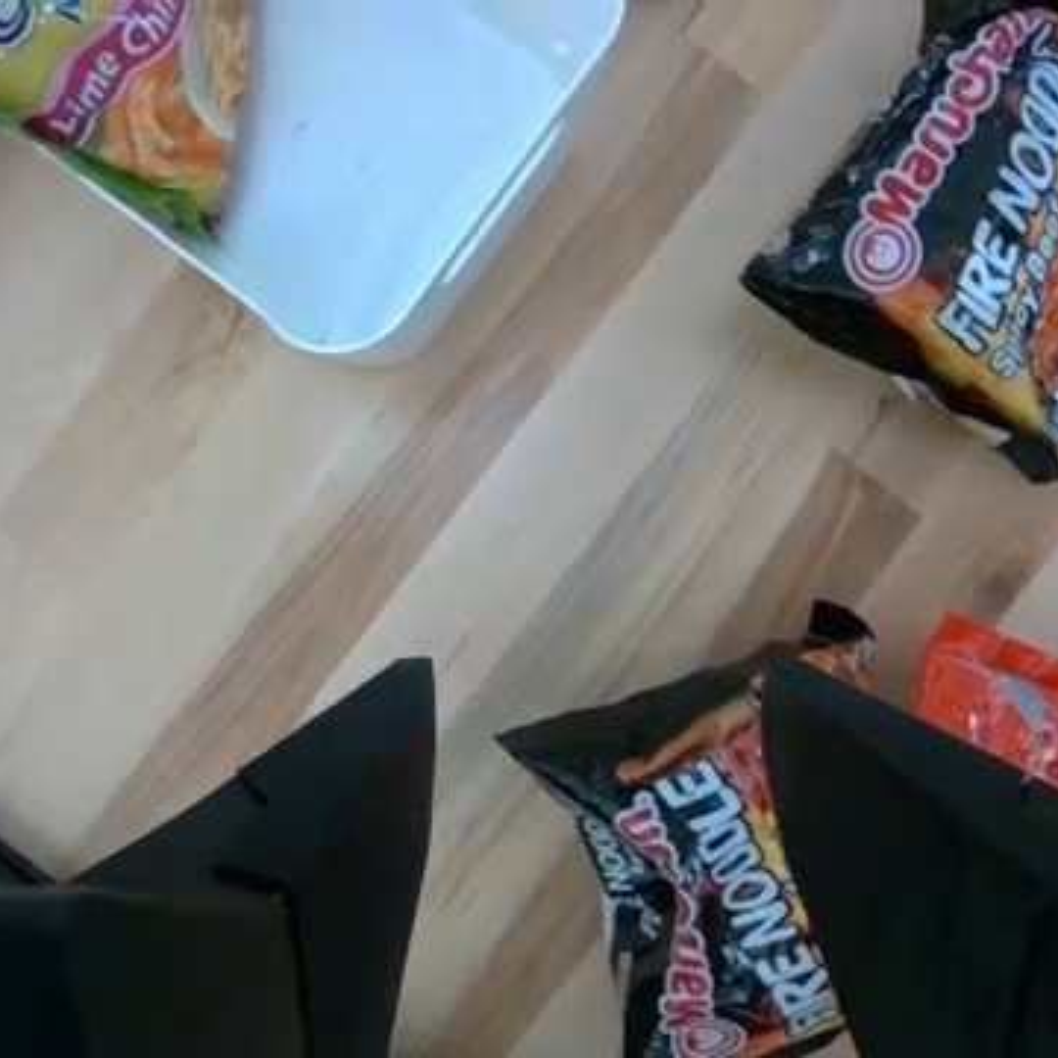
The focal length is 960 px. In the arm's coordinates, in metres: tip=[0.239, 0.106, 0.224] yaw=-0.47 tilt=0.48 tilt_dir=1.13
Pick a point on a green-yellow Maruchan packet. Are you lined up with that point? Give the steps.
Green-yellow Maruchan packet: at (107, 74)
Spot straight below the gripper: (555, 682)
Gap right in the image ~ -0.126 m
Gap up in the image ~ 0.171 m
Image right, in the arm's axes = (cos(yaw), sin(yaw)) = (cos(-0.47), sin(-0.47)) = (0.892, -0.453)
Image up, in the arm's axes = (-sin(yaw), cos(yaw)) = (0.453, 0.892)
Move = gap right * image right + gap up * image up = -0.126 * (0.892, -0.453) + 0.171 * (0.453, 0.892) = (-0.035, 0.210) m
Target = tip + move = (0.239, 0.106) + (-0.035, 0.210) = (0.204, 0.316) m
Length of the move = sqrt((-0.035)**2 + 0.210**2) = 0.213 m
Lined up (within 0.02 m)? 0.213 >= 0.02, so no
